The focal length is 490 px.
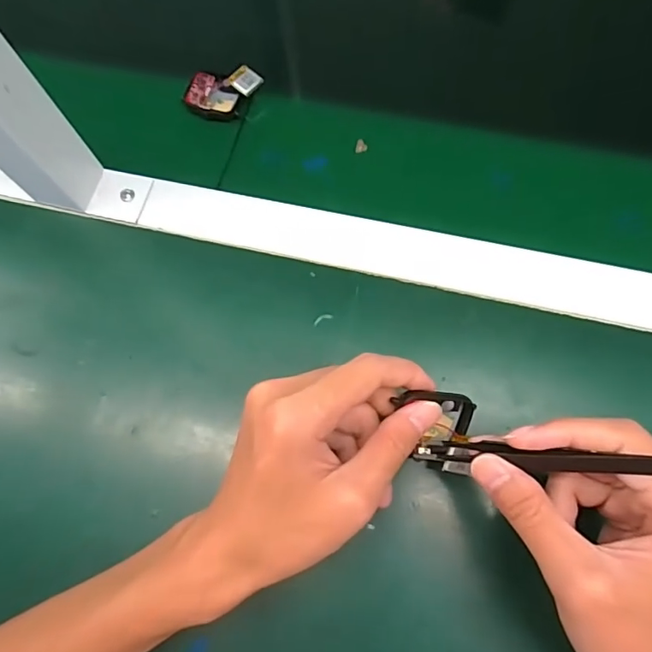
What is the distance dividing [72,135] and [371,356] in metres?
0.25

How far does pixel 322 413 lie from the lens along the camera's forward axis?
0.22 meters

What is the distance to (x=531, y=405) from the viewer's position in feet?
0.99

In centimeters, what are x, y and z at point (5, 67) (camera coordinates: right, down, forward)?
(-17.4, -14.0, 26.6)

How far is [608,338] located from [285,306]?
0.21 m

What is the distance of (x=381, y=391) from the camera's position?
262mm

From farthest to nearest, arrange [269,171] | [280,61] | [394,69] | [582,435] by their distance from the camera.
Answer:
[394,69], [280,61], [269,171], [582,435]

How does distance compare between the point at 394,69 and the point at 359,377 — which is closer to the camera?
the point at 359,377

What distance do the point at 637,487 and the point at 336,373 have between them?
0.14 meters

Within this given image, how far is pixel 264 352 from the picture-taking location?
0.33 metres

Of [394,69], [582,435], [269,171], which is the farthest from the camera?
[394,69]

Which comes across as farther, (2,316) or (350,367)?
(2,316)

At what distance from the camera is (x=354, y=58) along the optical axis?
0.87 meters

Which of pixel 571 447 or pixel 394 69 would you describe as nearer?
pixel 571 447

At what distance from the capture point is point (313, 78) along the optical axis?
83.8cm

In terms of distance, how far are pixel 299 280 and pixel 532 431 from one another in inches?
6.90

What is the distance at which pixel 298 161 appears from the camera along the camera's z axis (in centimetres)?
37.3

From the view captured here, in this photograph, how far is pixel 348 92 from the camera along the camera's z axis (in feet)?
2.95

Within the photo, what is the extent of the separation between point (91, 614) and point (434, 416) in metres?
0.19

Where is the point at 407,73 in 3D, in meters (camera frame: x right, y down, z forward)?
(0.160, -0.494, 0.957)

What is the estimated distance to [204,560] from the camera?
0.744ft

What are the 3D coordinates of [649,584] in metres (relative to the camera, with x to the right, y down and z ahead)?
(0.130, 0.104, 0.197)

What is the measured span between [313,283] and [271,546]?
0.17 metres
